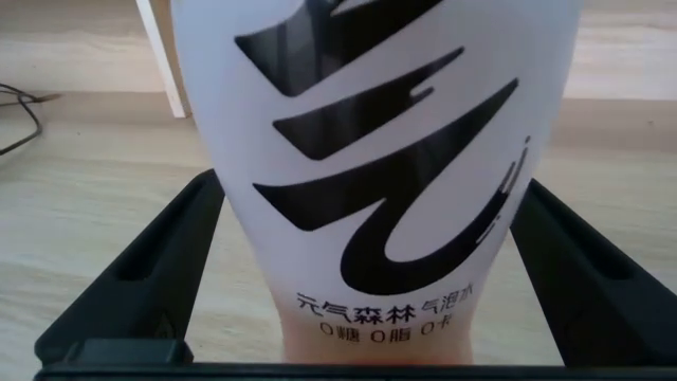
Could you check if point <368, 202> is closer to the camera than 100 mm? Yes.
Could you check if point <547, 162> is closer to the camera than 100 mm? No.
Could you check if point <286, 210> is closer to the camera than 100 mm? Yes.
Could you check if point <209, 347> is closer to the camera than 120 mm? No.
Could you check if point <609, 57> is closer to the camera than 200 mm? No.
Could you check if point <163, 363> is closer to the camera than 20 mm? No.
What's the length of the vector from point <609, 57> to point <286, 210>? 432 mm.
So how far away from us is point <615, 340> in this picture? 69 mm.
